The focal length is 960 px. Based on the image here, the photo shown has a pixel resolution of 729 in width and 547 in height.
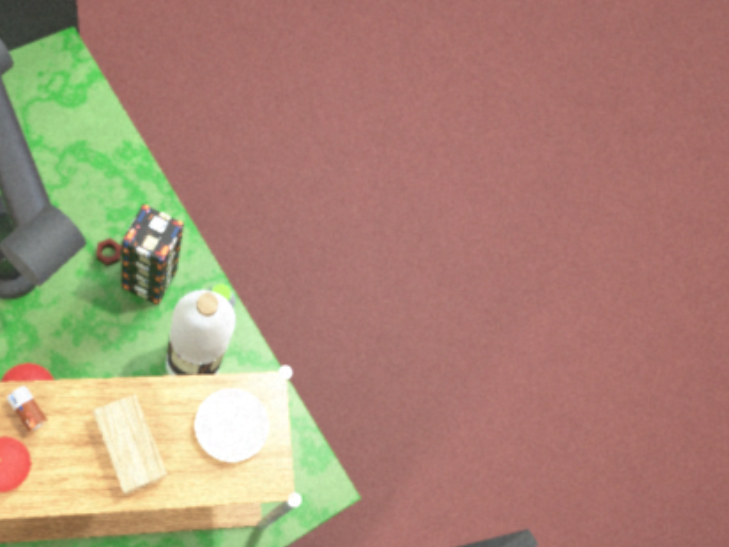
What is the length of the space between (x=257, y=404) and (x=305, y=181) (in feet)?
4.265

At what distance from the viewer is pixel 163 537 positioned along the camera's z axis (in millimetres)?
1455

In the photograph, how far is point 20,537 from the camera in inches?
55.14

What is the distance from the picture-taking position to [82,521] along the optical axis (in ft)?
4.686

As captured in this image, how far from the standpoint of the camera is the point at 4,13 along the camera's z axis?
157.2 centimetres

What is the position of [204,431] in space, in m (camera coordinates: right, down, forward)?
(-0.201, 0.197, 1.195)

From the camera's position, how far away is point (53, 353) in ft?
4.958

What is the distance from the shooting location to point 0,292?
1493 mm

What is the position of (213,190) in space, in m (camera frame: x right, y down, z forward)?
(-0.378, -0.208, 2.384)

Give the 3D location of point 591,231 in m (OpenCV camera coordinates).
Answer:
(0.609, -0.114, 2.597)

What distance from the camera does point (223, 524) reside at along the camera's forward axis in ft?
4.838

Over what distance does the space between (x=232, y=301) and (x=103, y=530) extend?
39.7 cm

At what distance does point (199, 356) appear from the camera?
4.474 ft

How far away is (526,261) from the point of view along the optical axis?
2.519m
